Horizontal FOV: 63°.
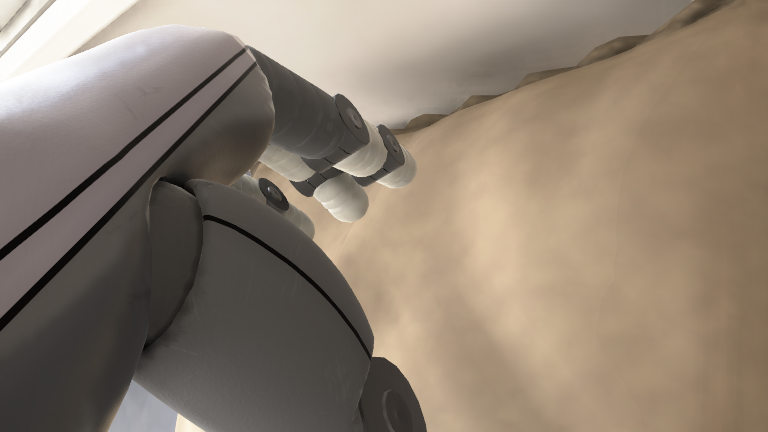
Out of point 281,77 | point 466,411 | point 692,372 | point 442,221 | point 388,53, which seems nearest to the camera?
point 281,77

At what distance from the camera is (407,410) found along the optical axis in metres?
0.10

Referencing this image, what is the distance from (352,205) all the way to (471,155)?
0.13m

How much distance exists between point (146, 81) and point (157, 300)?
0.03 metres

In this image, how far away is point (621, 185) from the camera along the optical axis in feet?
0.83

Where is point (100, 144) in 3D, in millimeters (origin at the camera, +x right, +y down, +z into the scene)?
(-32, -8, 70)

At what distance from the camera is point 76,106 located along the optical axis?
72 millimetres

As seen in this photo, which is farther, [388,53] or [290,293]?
[388,53]

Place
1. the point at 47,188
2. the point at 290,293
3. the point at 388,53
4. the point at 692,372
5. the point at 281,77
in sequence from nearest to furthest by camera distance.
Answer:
the point at 47,188
the point at 290,293
the point at 281,77
the point at 692,372
the point at 388,53

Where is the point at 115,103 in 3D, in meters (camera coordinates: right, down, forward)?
(-0.033, -0.014, 0.078)

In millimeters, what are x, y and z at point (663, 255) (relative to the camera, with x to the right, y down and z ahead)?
(108, 15, 240)

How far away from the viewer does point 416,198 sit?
12.81 inches

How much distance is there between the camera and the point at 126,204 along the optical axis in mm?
68

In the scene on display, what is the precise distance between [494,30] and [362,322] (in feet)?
1.51

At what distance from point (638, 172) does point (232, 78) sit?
0.20 metres

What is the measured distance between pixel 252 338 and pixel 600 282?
7.76 inches

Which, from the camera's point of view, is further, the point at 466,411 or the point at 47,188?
the point at 466,411

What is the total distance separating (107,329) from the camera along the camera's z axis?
6.1 cm

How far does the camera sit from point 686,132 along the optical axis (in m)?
0.26

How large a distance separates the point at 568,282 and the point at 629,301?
24 millimetres

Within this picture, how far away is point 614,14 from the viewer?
0.46 m

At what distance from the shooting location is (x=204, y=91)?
9.6cm

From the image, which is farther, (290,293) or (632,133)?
(632,133)
